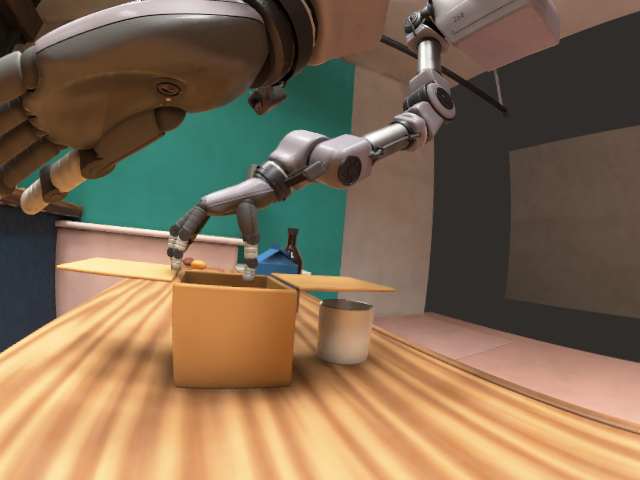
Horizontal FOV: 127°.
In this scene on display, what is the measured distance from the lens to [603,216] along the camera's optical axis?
449.8cm

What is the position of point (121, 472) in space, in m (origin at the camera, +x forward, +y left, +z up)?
(0.139, 0.160, -0.187)

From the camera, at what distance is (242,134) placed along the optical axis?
102.00 inches

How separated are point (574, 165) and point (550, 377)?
6477mm

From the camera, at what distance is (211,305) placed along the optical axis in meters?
0.327

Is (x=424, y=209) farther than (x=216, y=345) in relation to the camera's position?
Yes

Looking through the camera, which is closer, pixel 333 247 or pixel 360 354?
pixel 360 354

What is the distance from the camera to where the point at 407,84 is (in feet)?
14.902

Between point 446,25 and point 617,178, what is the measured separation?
25.033 ft

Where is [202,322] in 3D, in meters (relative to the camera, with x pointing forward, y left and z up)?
(0.322, 0.143, -0.100)

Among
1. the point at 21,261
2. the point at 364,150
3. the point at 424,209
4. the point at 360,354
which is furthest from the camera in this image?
the point at 424,209

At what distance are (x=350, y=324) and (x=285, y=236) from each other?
2348mm

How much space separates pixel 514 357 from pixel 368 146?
314.1 centimetres

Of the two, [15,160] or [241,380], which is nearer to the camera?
[15,160]

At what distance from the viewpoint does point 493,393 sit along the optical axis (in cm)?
33.9

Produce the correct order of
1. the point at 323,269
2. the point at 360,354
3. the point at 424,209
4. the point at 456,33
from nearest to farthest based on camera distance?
the point at 360,354 < the point at 456,33 < the point at 323,269 < the point at 424,209

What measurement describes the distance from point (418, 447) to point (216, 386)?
25.5 cm

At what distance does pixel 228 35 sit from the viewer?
84 mm

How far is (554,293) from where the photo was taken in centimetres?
564.8

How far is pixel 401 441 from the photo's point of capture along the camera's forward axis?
0.806 ft

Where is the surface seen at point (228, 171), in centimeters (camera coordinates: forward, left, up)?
(254.9, 85.0, 63.6)

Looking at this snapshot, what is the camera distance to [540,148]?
20.361 feet

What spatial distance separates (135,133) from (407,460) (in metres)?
0.328
